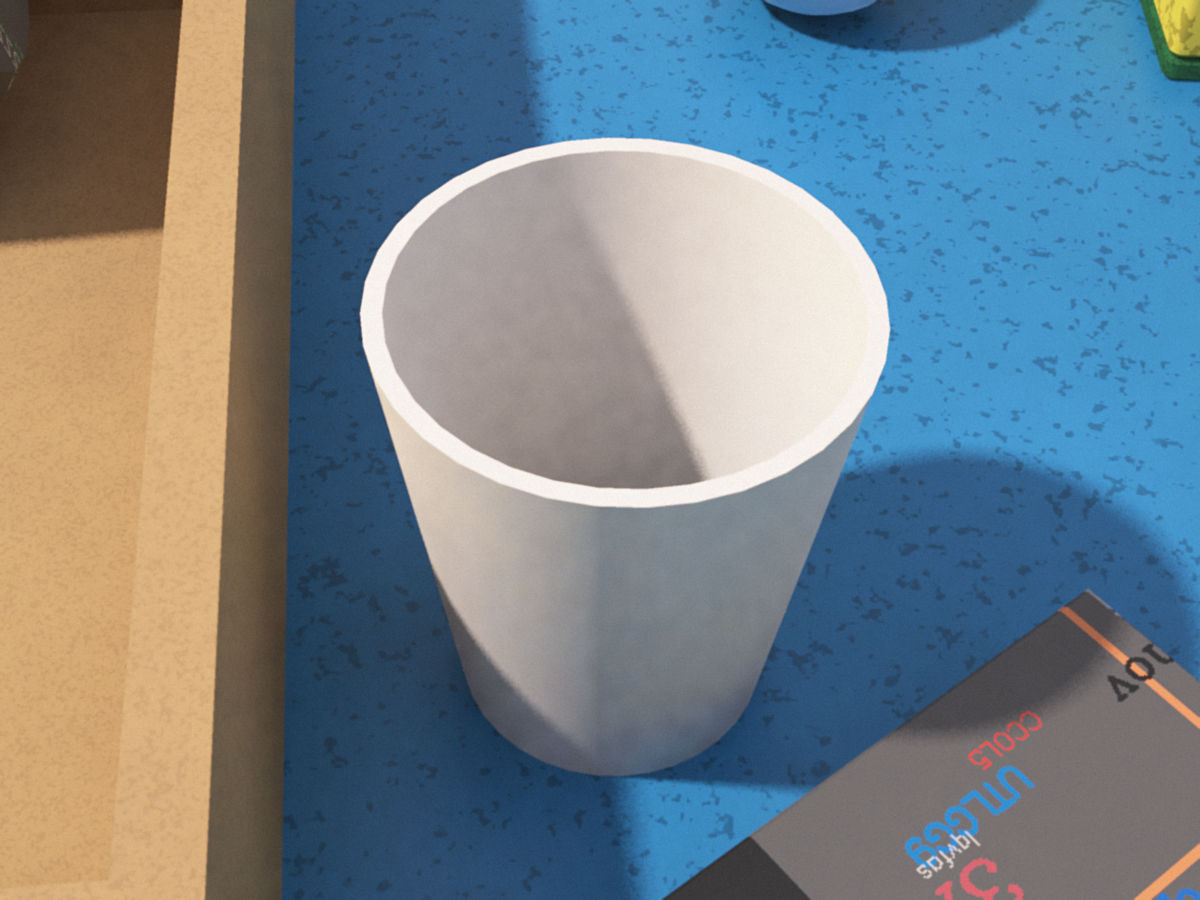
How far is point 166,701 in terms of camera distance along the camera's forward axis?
9.01 inches

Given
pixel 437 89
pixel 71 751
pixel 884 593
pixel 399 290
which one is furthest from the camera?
pixel 437 89

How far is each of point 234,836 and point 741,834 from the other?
0.313 ft

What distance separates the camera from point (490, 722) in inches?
12.44

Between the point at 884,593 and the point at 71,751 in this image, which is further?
the point at 884,593

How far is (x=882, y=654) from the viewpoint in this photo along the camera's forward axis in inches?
12.89

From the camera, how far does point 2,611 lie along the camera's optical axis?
0.326 meters

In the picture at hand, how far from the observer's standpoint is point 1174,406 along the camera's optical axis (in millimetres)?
369

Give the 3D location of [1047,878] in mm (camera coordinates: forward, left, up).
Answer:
(272, -66, -64)

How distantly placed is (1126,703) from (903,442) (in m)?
0.084

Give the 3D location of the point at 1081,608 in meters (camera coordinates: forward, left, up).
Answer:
(0.305, -0.080, -0.026)

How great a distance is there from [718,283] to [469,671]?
3.03 inches

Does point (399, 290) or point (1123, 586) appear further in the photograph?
point (1123, 586)

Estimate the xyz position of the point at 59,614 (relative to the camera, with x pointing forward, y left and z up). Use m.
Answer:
(0.326, 0.096, -0.029)

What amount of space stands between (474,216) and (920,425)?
0.393 ft

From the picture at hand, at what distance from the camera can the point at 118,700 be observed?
314 millimetres

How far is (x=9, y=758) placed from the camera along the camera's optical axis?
306mm

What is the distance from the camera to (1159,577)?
34.0cm

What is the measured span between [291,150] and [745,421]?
0.153 meters

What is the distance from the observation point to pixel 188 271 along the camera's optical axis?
0.281 metres

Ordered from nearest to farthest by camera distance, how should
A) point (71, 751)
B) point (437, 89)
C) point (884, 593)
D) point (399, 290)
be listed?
point (399, 290), point (71, 751), point (884, 593), point (437, 89)

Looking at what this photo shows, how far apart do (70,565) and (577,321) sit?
0.105 metres
